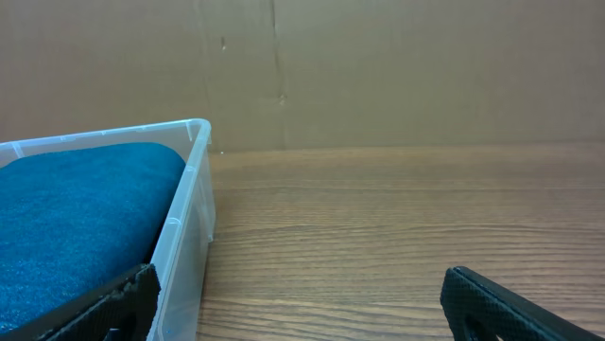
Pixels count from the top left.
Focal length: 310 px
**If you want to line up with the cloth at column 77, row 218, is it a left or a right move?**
Left

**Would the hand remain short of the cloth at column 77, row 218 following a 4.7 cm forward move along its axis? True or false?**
True

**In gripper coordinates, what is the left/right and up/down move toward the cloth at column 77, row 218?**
15.6 cm left, 4.8 cm down

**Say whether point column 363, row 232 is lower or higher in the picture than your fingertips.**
Higher

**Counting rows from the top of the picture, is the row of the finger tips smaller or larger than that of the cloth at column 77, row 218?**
Larger

